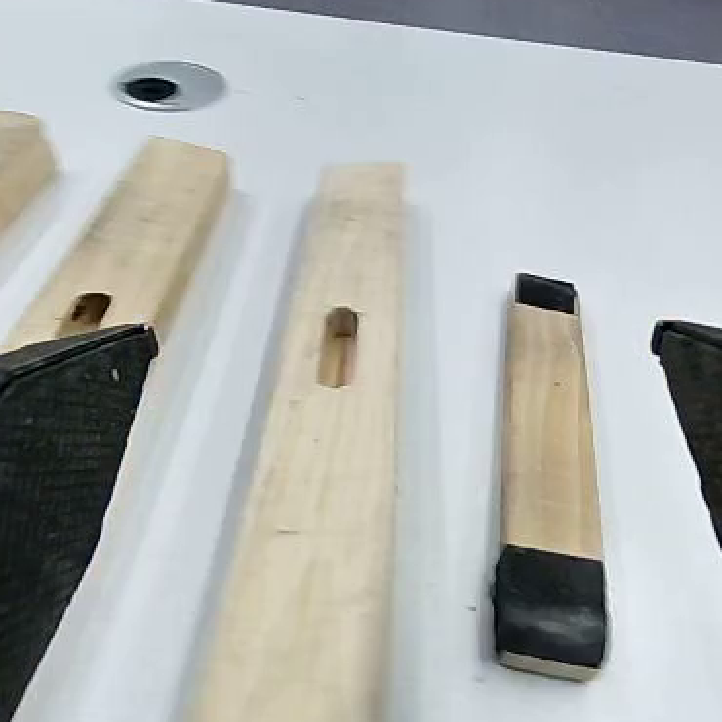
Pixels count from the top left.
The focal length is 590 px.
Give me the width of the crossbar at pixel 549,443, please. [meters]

0.026 meters

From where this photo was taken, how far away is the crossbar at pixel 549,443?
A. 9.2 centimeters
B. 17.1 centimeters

B

